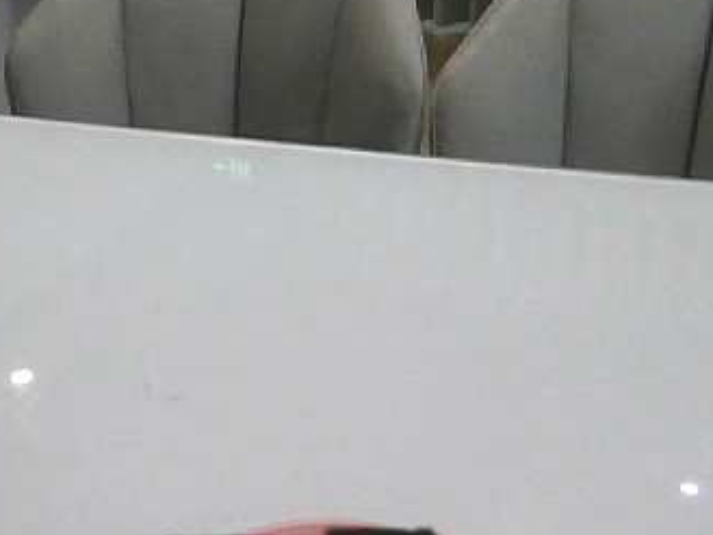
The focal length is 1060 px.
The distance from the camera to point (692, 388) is 0.571 meters.
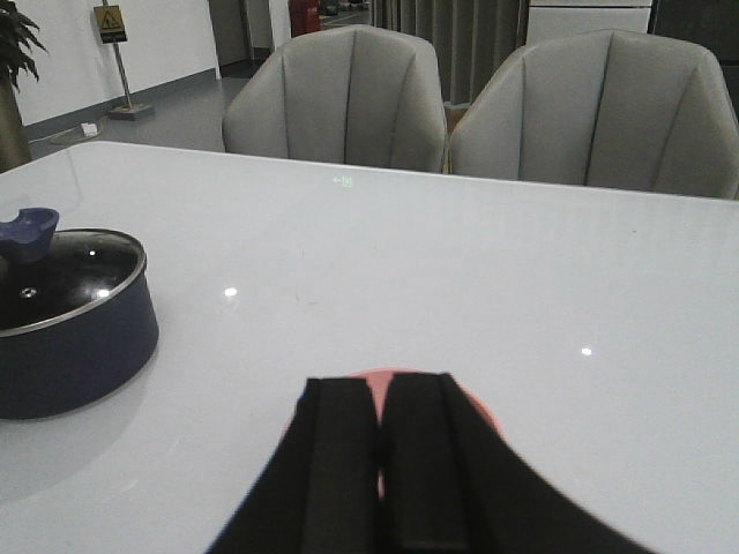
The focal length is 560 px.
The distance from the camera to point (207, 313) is 0.568 meters.
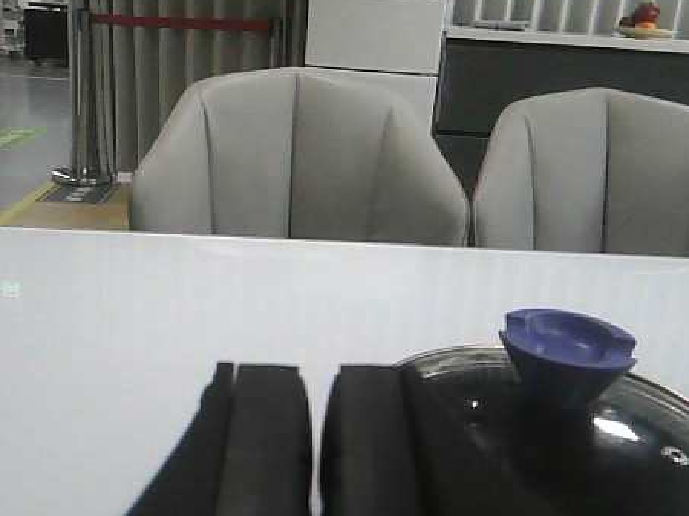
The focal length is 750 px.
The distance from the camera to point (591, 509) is 0.293 meters.
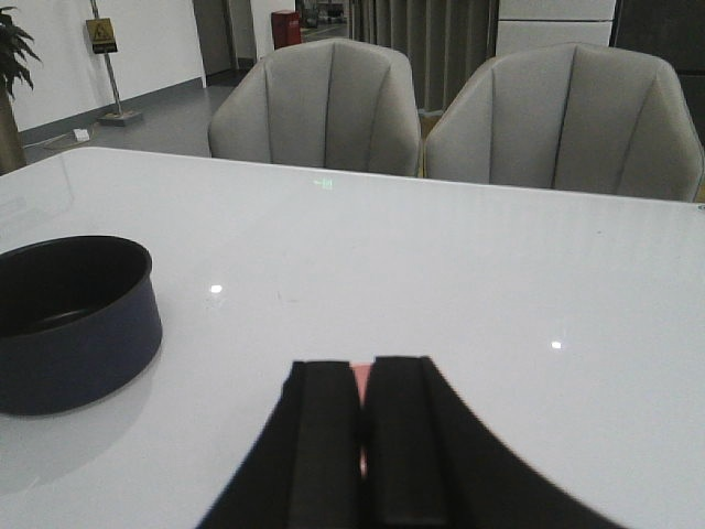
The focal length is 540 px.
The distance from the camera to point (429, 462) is 0.084 meters.
